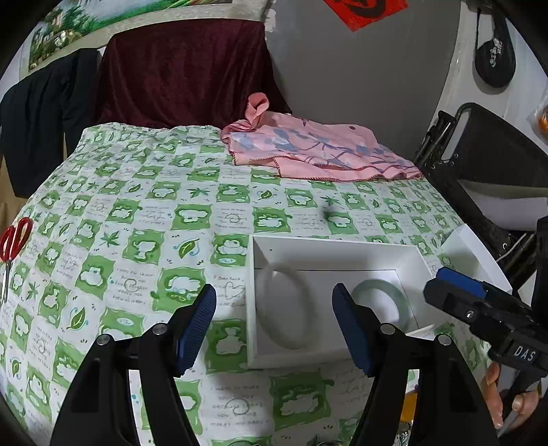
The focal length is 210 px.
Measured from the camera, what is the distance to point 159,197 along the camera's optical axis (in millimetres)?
239

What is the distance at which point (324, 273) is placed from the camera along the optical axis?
0.204 meters

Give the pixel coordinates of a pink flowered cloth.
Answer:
(315, 151)

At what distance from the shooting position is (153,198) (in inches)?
9.24

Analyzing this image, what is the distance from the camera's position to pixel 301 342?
0.152 meters

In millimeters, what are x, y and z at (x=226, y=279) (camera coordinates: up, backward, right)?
(-41, -181, -43)

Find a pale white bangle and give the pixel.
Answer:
(286, 305)

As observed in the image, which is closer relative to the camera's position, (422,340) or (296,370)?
(422,340)

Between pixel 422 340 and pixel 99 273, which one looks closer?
pixel 422 340

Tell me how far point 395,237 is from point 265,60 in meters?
0.558

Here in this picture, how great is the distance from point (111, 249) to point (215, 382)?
0.164 metres

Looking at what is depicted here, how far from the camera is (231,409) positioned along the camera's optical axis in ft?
0.345

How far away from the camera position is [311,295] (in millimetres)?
185

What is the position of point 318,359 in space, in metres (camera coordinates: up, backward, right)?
(-0.084, -0.122, 0.029)

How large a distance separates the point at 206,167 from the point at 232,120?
0.658 ft

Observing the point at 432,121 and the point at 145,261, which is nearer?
the point at 145,261

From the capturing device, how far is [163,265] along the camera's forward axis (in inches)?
6.89

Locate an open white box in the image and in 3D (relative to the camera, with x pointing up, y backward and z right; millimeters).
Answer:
(329, 245), at (-11, -181, 48)

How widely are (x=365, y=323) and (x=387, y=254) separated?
0.145 m

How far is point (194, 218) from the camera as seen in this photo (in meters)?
0.226

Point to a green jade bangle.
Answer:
[385, 295]
